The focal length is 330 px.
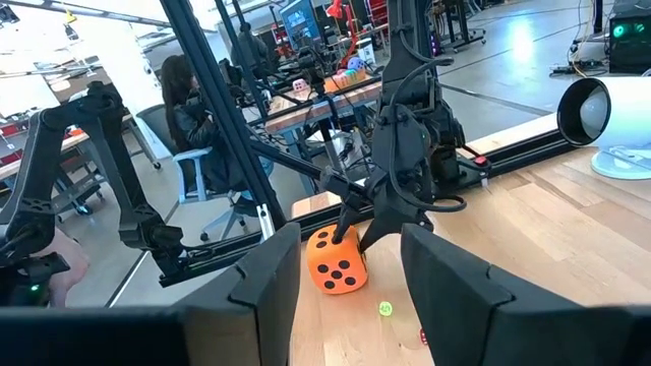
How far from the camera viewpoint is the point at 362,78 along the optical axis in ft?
6.800

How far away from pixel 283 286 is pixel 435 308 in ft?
0.126

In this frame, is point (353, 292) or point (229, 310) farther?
point (353, 292)

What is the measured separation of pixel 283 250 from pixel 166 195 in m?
4.270

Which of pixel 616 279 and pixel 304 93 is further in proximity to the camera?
pixel 304 93

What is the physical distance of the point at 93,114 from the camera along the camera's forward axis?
564 millimetres

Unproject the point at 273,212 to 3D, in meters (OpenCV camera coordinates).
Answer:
(-0.100, 0.065, 0.650)

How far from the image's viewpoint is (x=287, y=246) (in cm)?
8.5

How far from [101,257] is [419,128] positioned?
11.687 ft

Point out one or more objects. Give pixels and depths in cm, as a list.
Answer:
- person [194,113]: 205.9 cm
- orange die [336,263]: 49.3 cm

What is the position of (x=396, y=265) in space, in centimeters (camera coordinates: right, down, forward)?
(11.6, 13.7, 53.0)

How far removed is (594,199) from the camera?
0.513m

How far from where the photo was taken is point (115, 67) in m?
4.657

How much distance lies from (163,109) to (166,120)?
0.107 meters

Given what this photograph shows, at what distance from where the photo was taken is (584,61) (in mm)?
3311

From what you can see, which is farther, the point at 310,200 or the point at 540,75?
the point at 540,75

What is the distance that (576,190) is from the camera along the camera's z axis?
54.3 centimetres

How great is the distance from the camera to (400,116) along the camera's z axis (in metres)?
0.398
